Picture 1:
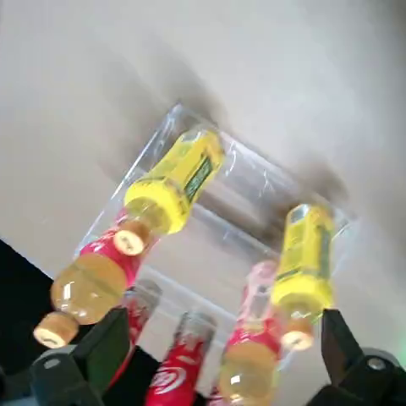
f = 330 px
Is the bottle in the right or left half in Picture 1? right
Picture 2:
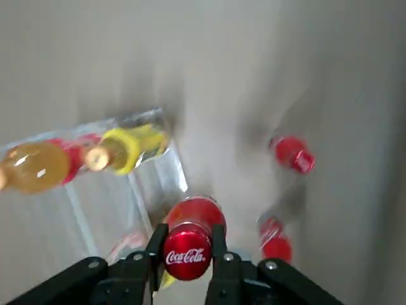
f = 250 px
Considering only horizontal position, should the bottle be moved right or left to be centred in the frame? right
